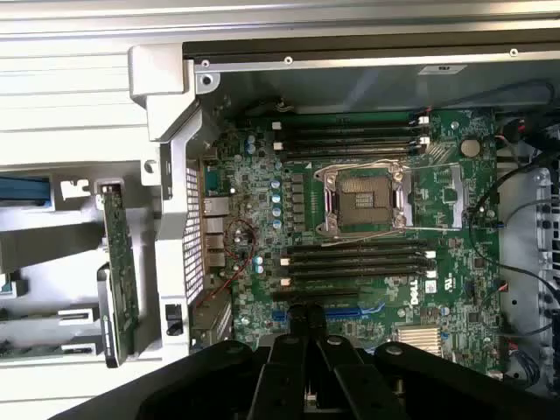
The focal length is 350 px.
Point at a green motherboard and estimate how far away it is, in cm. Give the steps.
Location: (275, 190)
Opposite edges: (227, 247), (468, 241)
Size in the image = √((468 - 227)² + (247 - 241)²) = 241 px
True size ≈ 25.2 cm
Depth = focal length · true size / size in the image = 350 · 25.2 / 241 = 36.6 cm
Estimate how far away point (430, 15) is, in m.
0.363
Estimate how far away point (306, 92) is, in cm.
27.6
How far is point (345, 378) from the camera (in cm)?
8.4
